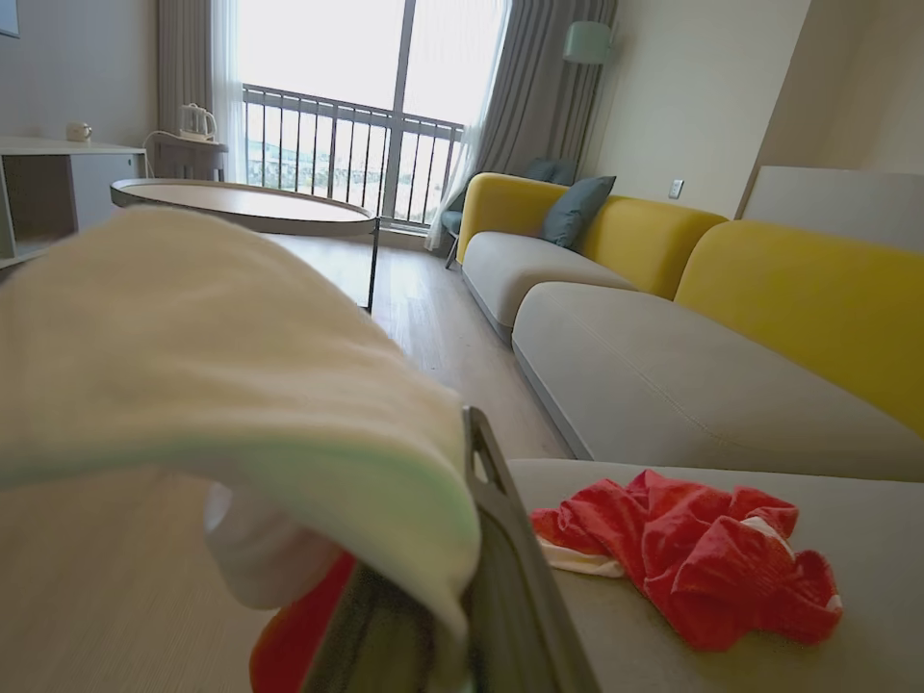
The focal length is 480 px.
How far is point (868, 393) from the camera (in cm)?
102.2
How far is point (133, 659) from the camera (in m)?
0.618
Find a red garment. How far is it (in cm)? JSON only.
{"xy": [751, 598], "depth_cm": 31.6}
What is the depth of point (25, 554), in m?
0.735
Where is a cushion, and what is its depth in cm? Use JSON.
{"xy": [674, 396], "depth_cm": 85.2}
